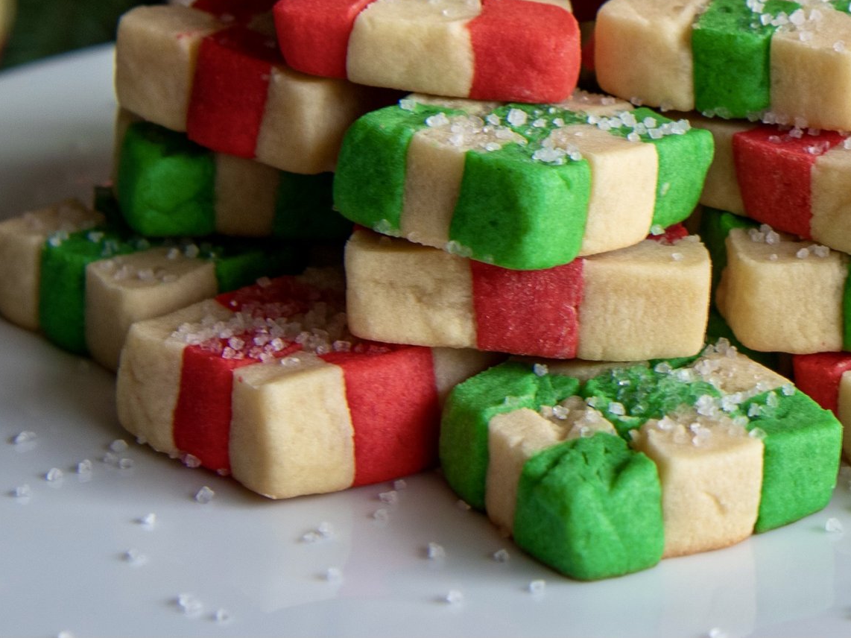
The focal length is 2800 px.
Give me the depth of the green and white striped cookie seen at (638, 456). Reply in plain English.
Its depth is about 390 millimeters.

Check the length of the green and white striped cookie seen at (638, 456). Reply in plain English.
Roughly 56 millimeters at its longest.

